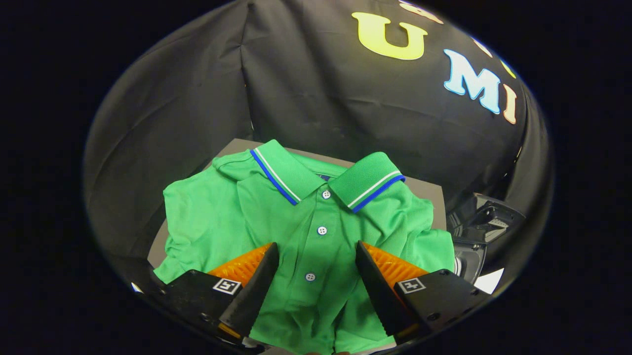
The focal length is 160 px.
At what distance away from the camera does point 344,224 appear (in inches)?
6.33

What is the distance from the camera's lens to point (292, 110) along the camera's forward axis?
654 mm

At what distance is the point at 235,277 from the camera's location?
0.259 ft

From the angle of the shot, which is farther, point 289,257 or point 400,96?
point 400,96

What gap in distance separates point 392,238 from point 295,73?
0.720 m

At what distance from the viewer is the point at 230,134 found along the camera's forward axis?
24.27 inches

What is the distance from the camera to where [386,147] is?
0.728 meters

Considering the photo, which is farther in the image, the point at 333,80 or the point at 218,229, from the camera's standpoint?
the point at 333,80

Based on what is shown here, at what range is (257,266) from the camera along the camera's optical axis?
98mm

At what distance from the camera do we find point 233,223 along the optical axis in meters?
0.164

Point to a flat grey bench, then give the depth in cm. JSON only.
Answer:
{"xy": [428, 195], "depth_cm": 20.4}

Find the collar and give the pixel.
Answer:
[326,177]

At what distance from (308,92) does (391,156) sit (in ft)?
1.730

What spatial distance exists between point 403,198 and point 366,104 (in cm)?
60.7

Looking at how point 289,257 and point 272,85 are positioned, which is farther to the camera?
point 272,85

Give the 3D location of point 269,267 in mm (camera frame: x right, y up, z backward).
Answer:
(-42, -78, -111)

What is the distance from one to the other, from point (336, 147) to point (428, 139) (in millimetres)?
473

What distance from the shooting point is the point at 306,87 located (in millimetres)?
567

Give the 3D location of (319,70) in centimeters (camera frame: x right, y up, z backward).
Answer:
(-0.6, 53.3, -50.5)
